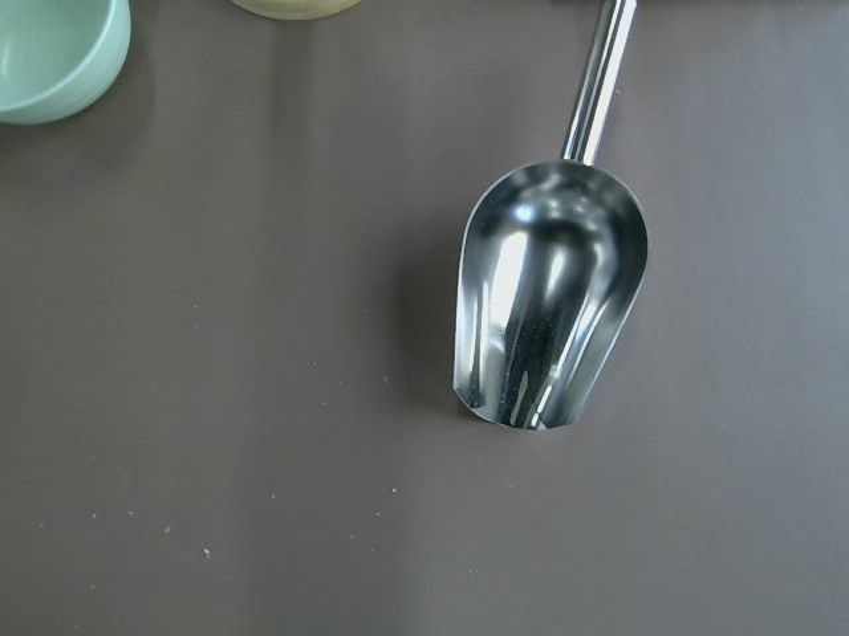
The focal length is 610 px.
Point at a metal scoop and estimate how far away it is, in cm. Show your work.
Location: (551, 312)
Endpoints: (474, 207), (644, 219)
Span in the image = √((644 - 474)² + (219 - 207)²) = 170 px
Actual span ≈ 8.9 cm
Depth = focal length × actual span / span in the image = 610 × 8.9 / 170 = 31.9 cm
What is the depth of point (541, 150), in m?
0.38
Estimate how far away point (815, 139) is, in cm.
36.6
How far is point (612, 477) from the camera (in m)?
0.34
